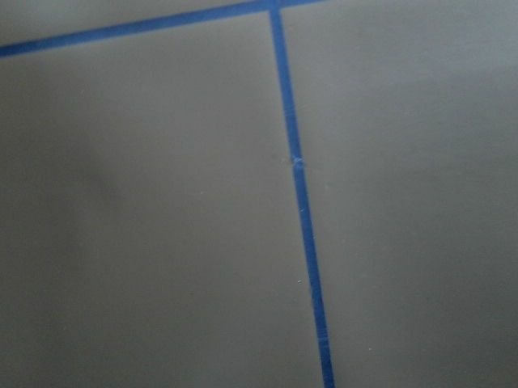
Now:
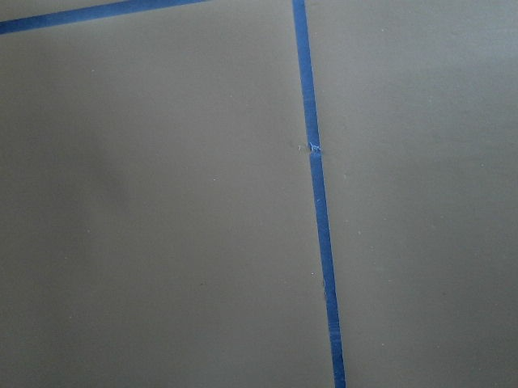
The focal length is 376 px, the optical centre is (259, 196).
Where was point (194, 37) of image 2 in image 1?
[179, 58]
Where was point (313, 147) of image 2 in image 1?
[296, 160]
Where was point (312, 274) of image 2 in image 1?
[299, 282]
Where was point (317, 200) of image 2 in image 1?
[301, 210]
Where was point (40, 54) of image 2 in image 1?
[32, 78]
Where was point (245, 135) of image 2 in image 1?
[230, 150]
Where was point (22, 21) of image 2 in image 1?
[13, 46]
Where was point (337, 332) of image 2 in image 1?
[324, 338]
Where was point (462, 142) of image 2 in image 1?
[437, 152]
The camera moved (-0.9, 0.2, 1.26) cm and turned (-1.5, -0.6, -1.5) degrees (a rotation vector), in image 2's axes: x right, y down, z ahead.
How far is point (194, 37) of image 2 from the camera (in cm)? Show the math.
In image 1: (179, 58)
Lens distortion: small
With the camera's turn undone = (179, 58) rotated by (1.5, 0.6, 1.5) degrees = (186, 45)
Disparity in x = 186 - 194 = -8 px, too small to triangulate
Estimated depth ≈ 30.5 cm
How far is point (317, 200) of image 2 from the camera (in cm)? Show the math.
In image 1: (301, 210)
Lens distortion: small
With the camera's turn undone = (301, 210) rotated by (1.5, 0.6, 1.5) degrees = (305, 201)
Disparity in x = 305 - 317 = -12 px
Pixels from centre = 305 - 259 = 46 px
Depth = (focal length × move right - pixels from centre × move ahead) / disparity = (376 × (-0.9) - 46 × 1.26) / (-12) = (-338.4 - 57.96) / (-12) = -396.36 / (-12) = 33.0 cm
